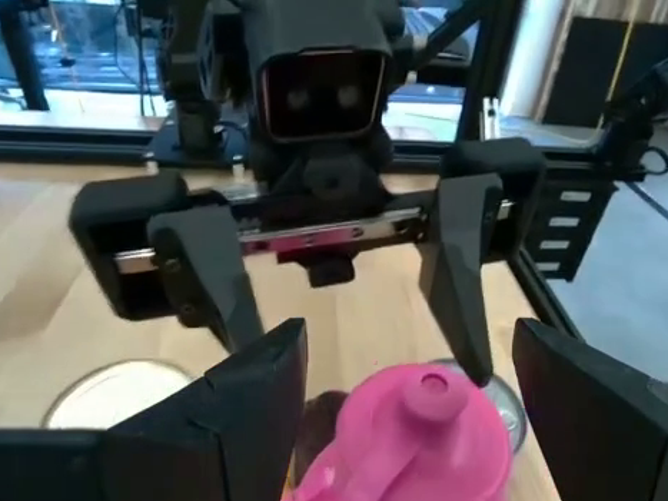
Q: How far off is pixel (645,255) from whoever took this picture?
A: About 218.4 cm
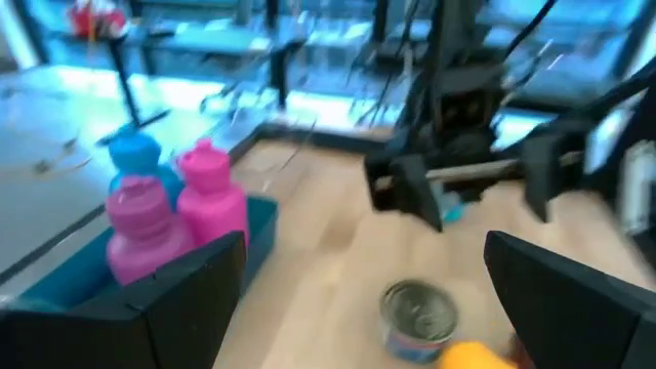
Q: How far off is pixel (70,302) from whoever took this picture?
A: About 37.6 cm
